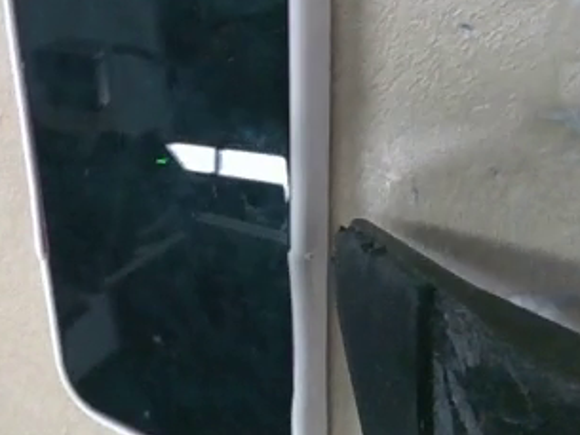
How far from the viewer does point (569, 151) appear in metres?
0.14

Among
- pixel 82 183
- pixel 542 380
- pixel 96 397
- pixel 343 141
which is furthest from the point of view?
pixel 96 397

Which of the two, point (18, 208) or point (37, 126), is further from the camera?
point (18, 208)

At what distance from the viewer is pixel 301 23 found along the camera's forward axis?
0.459 ft

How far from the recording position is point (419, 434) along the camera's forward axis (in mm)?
113

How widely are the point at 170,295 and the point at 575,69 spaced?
3.70 inches

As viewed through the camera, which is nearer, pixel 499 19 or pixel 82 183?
pixel 499 19

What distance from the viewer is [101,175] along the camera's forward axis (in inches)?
7.03

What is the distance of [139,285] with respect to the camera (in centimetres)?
18.6

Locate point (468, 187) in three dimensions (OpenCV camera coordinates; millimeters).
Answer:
(30, -6, 150)

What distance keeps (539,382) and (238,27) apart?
0.09 m

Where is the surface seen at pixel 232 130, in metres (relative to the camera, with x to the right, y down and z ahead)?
(-0.011, -0.016, 0.155)

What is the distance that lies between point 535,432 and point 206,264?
0.10 metres

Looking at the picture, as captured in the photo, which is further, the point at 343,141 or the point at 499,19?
the point at 343,141

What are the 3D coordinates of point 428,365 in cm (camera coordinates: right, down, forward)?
(1.6, 1.8, 10.8)

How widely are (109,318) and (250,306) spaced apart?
44 millimetres

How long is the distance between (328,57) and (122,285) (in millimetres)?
76

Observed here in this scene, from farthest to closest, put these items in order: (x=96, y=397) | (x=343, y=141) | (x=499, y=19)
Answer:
(x=96, y=397) > (x=343, y=141) > (x=499, y=19)

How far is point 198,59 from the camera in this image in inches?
6.00

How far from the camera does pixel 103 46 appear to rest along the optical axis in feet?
0.54

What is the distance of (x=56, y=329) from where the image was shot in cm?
21.0

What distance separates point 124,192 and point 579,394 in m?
0.12

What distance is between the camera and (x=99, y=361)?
20.5 cm
